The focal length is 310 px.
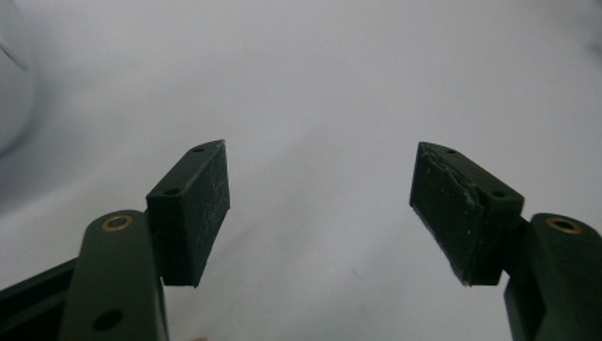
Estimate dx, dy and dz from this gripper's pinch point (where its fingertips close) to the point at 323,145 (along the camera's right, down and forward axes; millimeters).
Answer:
(8, -10, 74)

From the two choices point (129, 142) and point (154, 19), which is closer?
point (129, 142)

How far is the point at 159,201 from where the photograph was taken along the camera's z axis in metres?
0.07

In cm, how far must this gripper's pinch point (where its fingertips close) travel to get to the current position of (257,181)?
6.3

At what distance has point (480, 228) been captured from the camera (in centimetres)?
7.5

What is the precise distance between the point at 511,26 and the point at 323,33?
0.18m

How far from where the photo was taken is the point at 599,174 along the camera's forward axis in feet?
0.73

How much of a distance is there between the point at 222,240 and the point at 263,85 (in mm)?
97

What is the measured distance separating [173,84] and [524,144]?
0.784ft

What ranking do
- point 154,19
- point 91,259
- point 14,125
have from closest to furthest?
point 91,259 < point 14,125 < point 154,19

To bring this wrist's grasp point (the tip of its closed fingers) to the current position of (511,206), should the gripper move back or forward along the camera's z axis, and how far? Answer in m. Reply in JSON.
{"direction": "back", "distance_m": 0.035}

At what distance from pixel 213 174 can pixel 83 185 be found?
0.09 meters

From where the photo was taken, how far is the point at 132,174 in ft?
0.49

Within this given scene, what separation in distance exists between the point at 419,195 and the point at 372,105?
111 millimetres

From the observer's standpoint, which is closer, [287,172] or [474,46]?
[287,172]

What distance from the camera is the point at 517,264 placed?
0.07 meters

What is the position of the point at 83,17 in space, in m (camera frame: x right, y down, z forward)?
(-0.131, -0.092, 0.183)

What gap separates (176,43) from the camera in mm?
190

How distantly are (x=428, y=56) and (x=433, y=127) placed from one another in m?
0.07

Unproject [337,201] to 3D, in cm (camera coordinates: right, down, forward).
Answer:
(2.0, 1.7, 16.9)

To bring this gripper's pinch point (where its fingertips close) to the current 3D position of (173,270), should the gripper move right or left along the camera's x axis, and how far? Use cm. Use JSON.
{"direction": "left", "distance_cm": 3.7}

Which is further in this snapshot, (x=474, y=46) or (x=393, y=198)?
(x=474, y=46)

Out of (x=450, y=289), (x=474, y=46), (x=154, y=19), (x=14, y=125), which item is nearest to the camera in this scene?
(x=14, y=125)

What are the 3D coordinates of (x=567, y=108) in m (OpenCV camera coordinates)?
(0.214, -0.050, 0.246)

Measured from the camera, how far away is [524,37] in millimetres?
272

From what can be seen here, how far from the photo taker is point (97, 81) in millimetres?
168

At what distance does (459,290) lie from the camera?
162 mm
